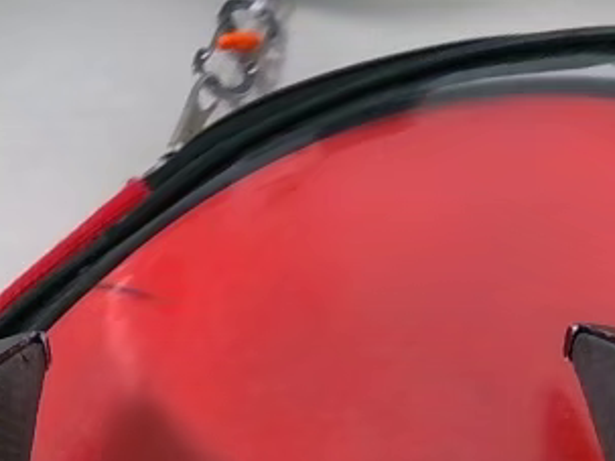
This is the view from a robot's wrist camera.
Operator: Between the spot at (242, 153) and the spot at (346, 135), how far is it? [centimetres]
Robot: 1.8
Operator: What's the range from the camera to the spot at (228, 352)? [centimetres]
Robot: 11.3
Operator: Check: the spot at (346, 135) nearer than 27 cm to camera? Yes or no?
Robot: yes
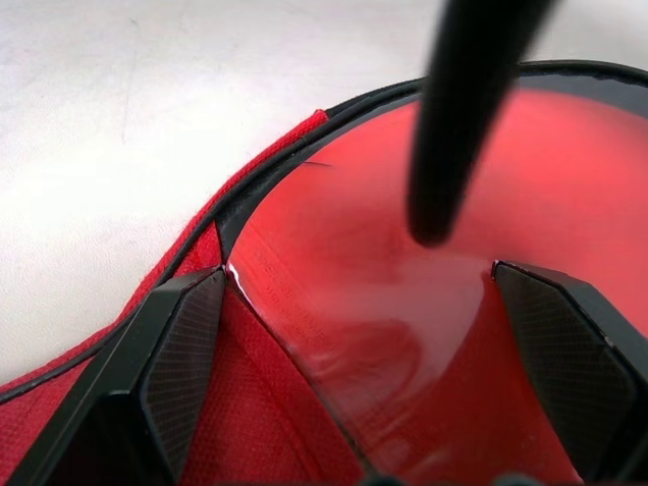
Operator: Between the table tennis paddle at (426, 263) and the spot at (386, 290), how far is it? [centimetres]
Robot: 1.3
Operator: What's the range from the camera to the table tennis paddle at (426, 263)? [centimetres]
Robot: 10.2
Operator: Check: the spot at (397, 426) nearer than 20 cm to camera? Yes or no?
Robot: yes
